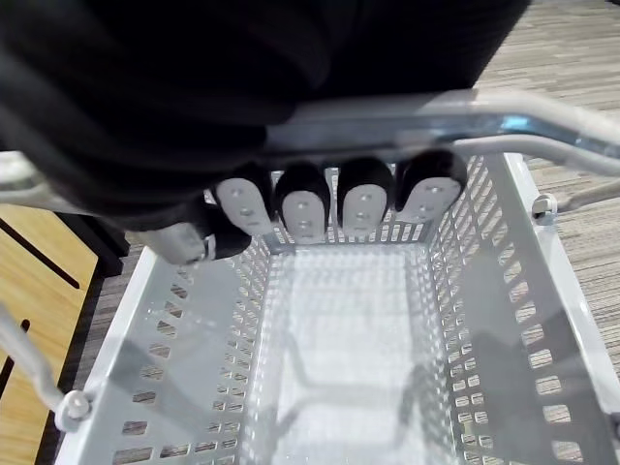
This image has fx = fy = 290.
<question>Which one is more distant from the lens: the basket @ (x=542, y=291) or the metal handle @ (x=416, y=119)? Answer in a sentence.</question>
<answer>It would be the basket.</answer>
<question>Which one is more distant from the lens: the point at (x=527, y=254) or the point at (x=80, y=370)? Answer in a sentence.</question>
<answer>It would be the point at (x=80, y=370).</answer>
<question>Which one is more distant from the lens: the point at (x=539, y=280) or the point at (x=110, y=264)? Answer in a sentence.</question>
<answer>It would be the point at (x=110, y=264).</answer>
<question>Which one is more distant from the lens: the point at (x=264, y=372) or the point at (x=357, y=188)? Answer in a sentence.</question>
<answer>It would be the point at (x=264, y=372).</answer>
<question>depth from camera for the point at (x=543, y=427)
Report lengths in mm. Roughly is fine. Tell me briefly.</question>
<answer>151 mm or so.</answer>
